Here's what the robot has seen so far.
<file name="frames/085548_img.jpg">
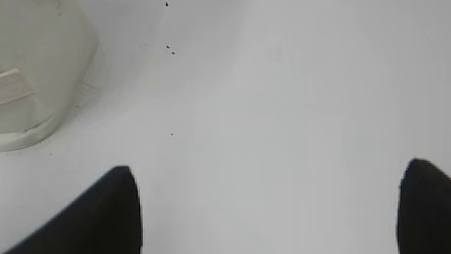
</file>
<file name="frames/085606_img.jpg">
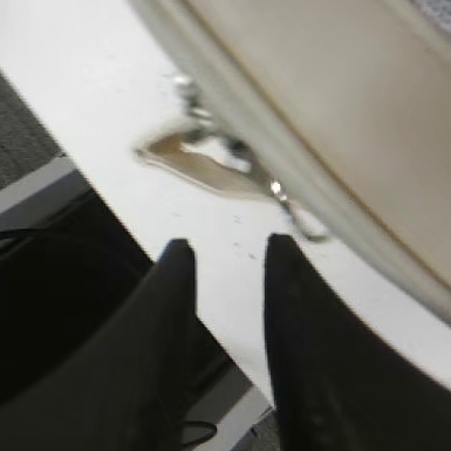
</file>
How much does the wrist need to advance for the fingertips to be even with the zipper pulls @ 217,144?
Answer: approx. 12.7 centimeters
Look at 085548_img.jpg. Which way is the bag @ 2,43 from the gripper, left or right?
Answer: left
